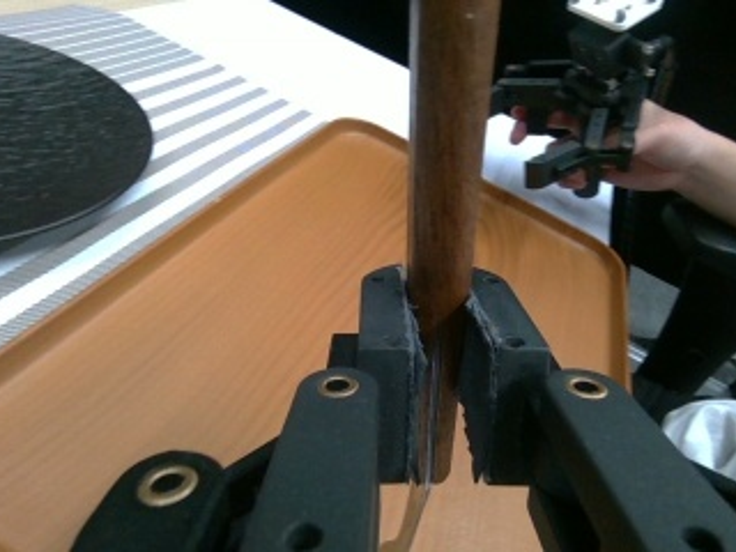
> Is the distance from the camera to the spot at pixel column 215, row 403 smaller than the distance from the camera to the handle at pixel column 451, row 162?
no
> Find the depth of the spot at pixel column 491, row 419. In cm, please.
7.8 cm
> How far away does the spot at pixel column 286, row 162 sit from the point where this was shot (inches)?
13.9 in
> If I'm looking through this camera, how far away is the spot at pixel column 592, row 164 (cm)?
33.4 cm
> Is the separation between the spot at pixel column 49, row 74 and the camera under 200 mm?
no
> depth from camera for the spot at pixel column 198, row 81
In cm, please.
42.1 cm
